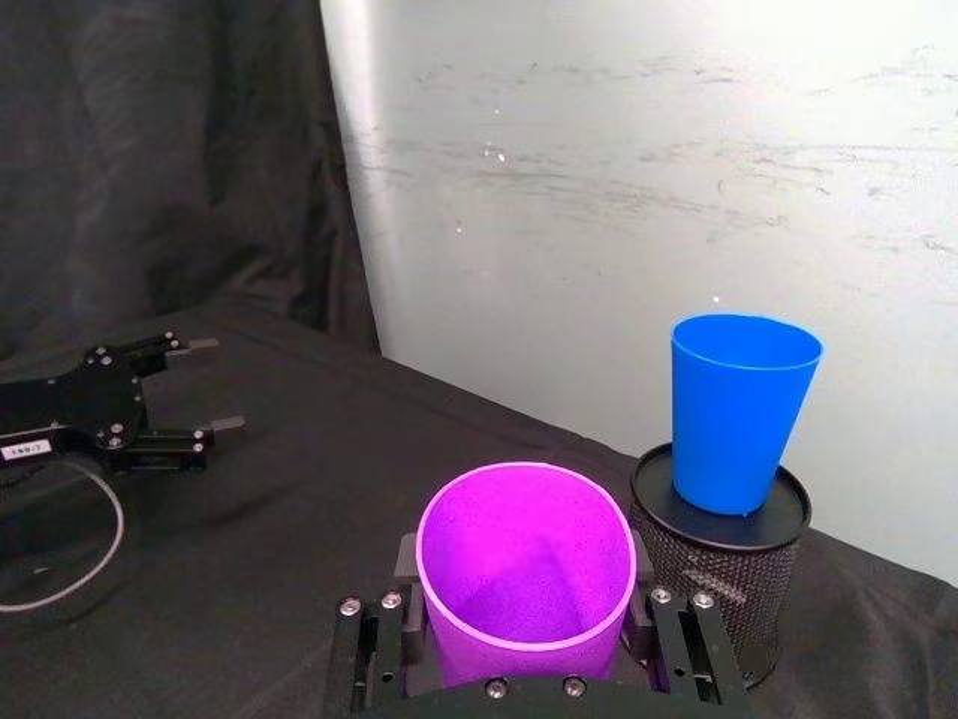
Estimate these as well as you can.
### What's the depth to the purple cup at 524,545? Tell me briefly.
Roughly 16.3 centimeters.

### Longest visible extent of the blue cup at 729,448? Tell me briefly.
Best guess, 9.7 centimeters.

